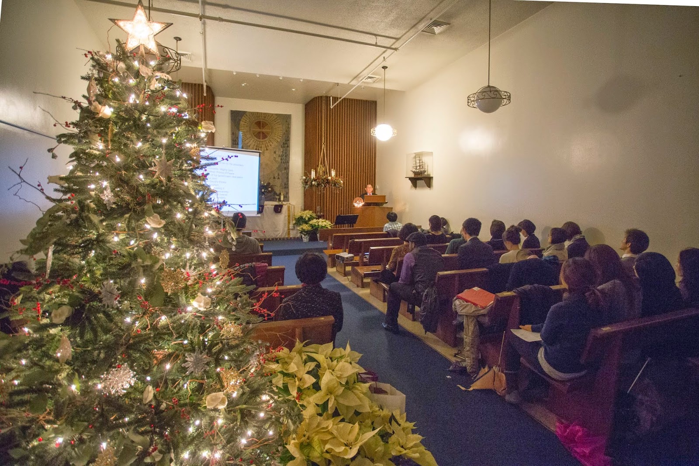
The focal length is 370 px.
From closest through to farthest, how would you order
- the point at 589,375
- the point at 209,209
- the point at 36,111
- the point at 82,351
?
the point at 82,351, the point at 209,209, the point at 589,375, the point at 36,111

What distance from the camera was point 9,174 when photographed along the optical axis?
243 cm

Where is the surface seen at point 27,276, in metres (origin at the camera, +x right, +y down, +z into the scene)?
(-0.92, 0.12, 1.05)

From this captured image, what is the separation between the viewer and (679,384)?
2.19 m

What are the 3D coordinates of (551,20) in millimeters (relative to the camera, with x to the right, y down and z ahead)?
(2710, -2848, 4902)

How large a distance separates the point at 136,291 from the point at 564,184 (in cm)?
517

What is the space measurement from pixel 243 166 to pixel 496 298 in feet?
16.4

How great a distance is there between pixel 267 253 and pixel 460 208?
4.13 metres

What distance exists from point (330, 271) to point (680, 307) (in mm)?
4779

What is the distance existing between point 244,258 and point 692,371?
337 cm

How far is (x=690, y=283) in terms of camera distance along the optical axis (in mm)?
2459

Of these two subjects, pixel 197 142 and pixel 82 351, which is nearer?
pixel 82 351

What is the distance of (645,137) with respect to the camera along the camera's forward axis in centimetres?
389

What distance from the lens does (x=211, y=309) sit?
1229 mm

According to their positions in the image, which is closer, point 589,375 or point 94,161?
point 94,161

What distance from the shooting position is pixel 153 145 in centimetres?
123

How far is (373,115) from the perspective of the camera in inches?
408

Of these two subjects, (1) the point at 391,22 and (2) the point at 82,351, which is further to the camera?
(1) the point at 391,22

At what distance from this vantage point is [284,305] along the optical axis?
2326mm

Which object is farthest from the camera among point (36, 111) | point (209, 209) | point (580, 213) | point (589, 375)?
point (580, 213)

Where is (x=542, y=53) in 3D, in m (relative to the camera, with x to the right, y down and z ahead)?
(2.68, -2.50, 5.09)

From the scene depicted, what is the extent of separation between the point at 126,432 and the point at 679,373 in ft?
9.39

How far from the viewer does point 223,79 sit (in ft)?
26.8
